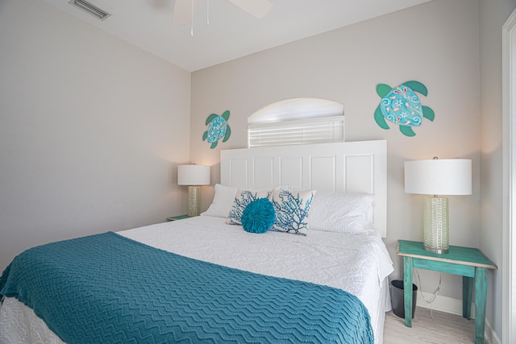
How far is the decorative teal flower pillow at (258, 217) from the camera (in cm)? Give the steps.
Edge pixels: (258, 198), (258, 233)
Actual size ≈ 29.0 cm
Size in the image = 233 - 198 = 35 px
Focal length ≈ 240 px
Depth = focal length × actual size / size in the image = 240 × 29.0 / 35 = 198.9 cm
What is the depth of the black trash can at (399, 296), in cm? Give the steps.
Edge pixels: (402, 280), (402, 318)
Actual size ≈ 32.3 cm
Size in the image = 318 - 280 = 38 px
Depth = focal length × actual size / size in the image = 240 × 32.3 / 38 = 204.0 cm
